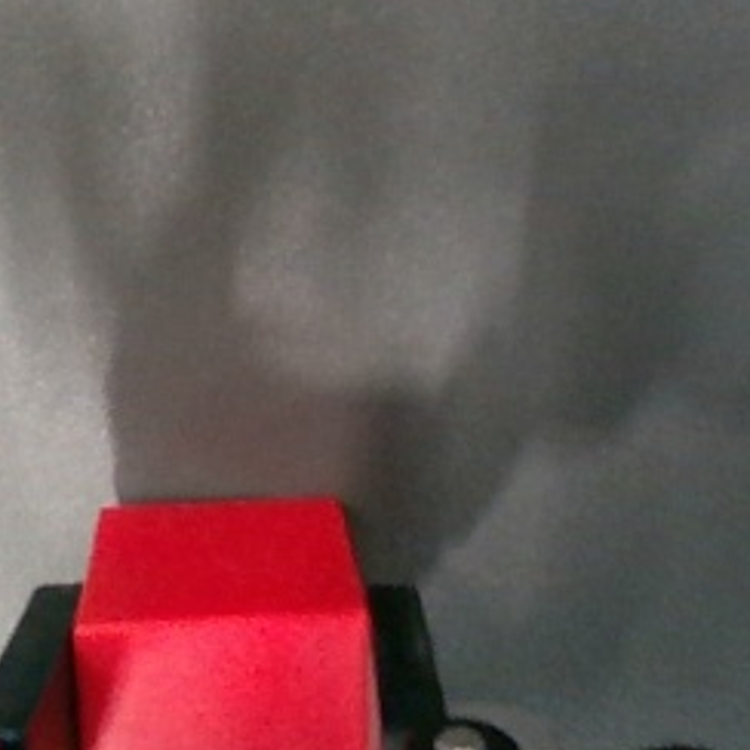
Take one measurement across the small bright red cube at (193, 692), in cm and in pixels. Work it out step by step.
Real span ≈ 3.5 cm
Opposite edges: (78, 699), (376, 681)
Apparent span = √((376 − 78)² + (699 − 681)²) = 299 px
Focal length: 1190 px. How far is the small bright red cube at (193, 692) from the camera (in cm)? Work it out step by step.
Distance = focal length × real span ÷ apparent span = 1190 × 3.5 ÷ 299 = 13.9 cm
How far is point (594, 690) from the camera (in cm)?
17.8
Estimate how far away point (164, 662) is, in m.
0.138
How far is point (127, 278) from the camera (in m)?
0.153
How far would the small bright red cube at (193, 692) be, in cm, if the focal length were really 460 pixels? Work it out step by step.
Distance = focal length × real span ÷ apparent span = 460 × 3.5 ÷ 299 = 5.4 cm
